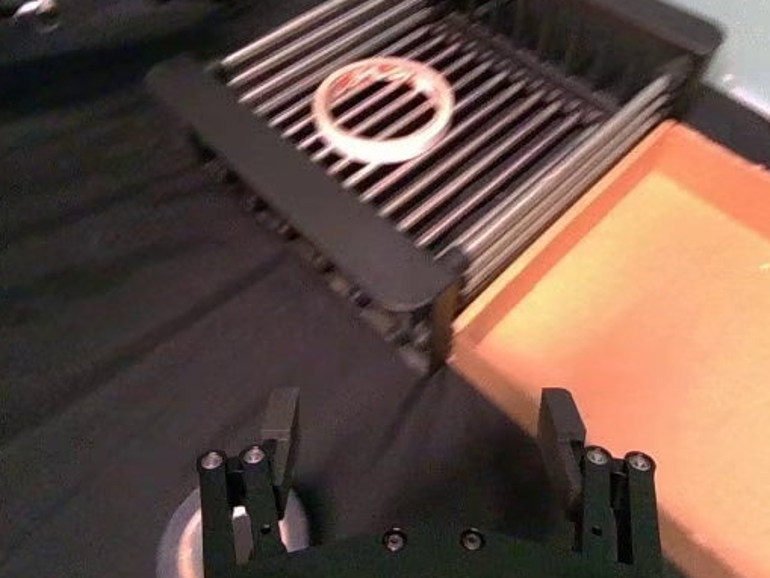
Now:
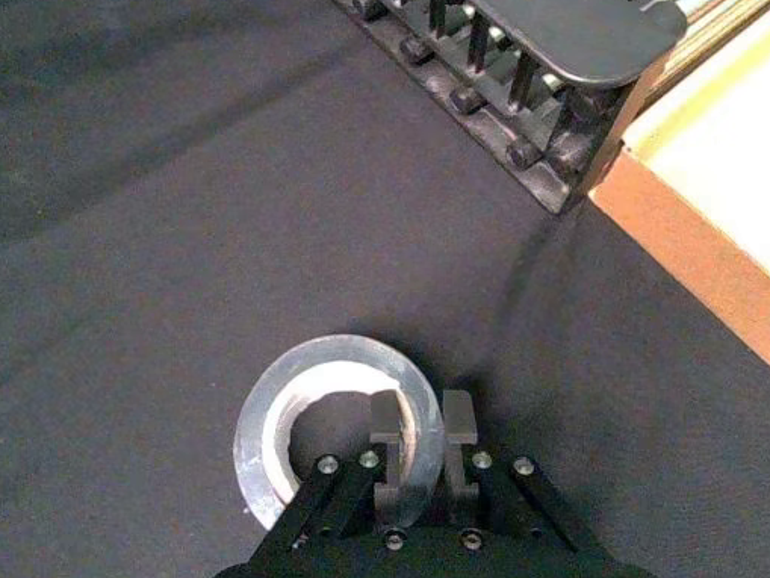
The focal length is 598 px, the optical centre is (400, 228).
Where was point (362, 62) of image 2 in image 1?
[286, 271]
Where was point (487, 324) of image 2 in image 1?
[378, 463]
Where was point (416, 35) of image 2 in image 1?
[321, 253]
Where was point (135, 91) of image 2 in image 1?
[118, 305]
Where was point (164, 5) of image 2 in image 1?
[139, 236]
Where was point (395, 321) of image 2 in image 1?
[312, 467]
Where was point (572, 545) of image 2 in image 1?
on the gripper
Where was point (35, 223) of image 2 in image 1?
[42, 414]
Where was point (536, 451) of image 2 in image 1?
hidden
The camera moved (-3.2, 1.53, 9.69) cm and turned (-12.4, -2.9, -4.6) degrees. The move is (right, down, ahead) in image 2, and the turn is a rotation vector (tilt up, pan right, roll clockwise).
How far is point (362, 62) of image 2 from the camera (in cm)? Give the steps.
In image 1: (286, 271)
Lens distortion: small
With the camera's turn undone = (286, 271) rotated by (12.4, 2.9, 4.6) degrees = (318, 133)
Shift in y = 133 - 62 = 71 px
Pixels from centre = 133 - 228 = -95 px
Depth = (focal length × move down - pixels from centre × move ahead) / shift = (598 × 1.53 - (-95) × 9.69) / 71 = (914.94 - (-920.55)) / 71 = 1835.49 / 71 = 25.9 cm
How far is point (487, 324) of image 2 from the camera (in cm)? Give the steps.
In image 1: (378, 463)
Lens distortion: small
With the camera's turn undone = (378, 463) rotated by (12.4, 2.9, 4.6) degrees = (396, 322)
Shift in x = 396 - 487 = -91 px
Pixels from centre = 396 - 400 = -4 px
Depth = (focal length × move right - pixels from centre × move ahead) / shift = (598 × (-3.2) - (-4) × 9.69) / (-91) = (-1913.6 - (-38.76)) / (-91) = -1874.84 / (-91) = 20.6 cm
